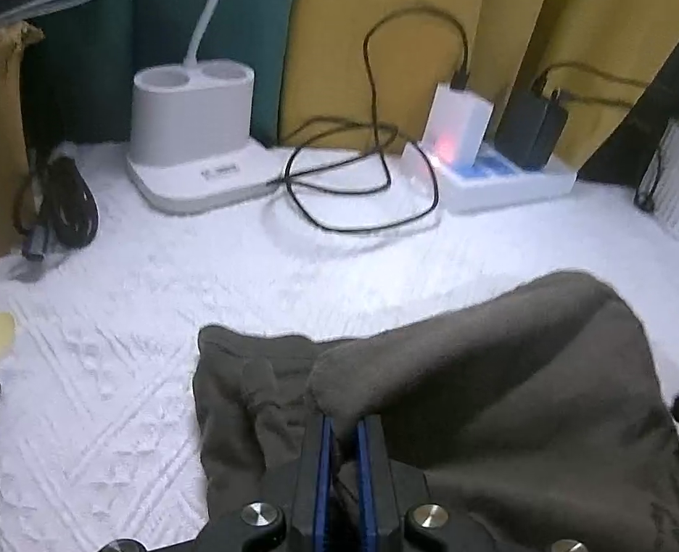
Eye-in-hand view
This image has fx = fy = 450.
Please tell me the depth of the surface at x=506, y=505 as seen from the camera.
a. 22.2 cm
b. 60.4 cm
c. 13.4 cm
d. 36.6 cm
c
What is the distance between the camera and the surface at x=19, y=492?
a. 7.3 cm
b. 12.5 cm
b
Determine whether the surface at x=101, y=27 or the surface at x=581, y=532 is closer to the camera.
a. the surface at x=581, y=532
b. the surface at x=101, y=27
a
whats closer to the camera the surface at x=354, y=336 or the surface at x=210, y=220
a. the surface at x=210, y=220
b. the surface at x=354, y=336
b
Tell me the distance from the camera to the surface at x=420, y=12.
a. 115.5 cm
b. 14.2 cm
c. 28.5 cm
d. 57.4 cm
c
